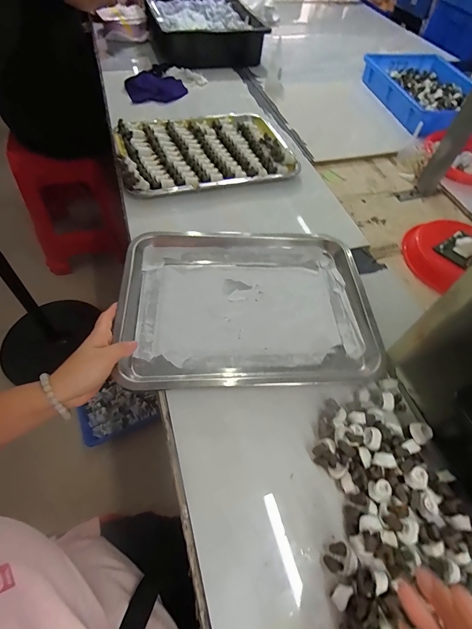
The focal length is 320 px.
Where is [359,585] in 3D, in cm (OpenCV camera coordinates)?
(11.3, 24.7, 29.3)

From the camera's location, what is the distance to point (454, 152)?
60.3 cm

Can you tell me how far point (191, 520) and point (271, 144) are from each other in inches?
26.15

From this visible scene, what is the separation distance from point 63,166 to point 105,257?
0.414 m

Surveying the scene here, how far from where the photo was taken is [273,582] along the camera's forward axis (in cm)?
30.1

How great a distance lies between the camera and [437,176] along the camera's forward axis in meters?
0.643

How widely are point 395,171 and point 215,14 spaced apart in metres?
0.912

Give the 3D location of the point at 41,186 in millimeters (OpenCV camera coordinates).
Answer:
(-723, -477, 1200)

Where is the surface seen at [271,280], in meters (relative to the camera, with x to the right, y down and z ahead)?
(0.054, -0.053, 0.497)

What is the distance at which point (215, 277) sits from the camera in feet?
1.621

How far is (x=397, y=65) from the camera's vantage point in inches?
38.38

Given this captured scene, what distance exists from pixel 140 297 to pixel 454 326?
41.3cm

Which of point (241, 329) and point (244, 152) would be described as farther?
point (244, 152)

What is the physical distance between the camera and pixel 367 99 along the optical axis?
91.2 centimetres

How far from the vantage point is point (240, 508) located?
33.8cm

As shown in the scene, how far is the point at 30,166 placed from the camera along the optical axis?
3.602 feet

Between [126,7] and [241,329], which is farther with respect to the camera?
[126,7]

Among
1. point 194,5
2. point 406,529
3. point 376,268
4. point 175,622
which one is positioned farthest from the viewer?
point 194,5

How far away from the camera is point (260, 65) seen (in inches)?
39.25

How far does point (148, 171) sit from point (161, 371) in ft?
1.333

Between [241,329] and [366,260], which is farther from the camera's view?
[366,260]

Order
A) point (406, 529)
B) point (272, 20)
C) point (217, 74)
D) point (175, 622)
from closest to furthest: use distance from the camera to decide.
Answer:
point (406, 529) → point (175, 622) → point (217, 74) → point (272, 20)

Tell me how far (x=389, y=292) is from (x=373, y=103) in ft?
2.323
